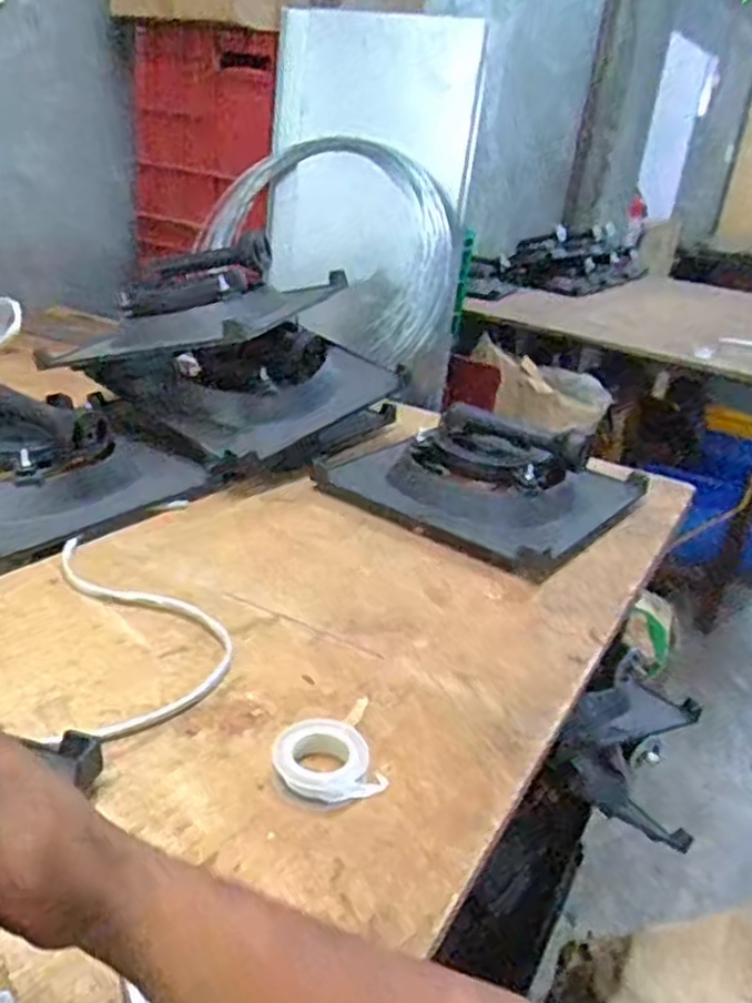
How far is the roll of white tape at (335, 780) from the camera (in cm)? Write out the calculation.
Opposite edges: (278, 778), (386, 778)
Actual size ≈ 7.0 cm
Apparent size = 386 - 278 = 108 px
Focal length ≈ 800 px
Distance from the camera = focal length * actual size / apparent size = 800 * 7.0 / 108 = 51.9 cm
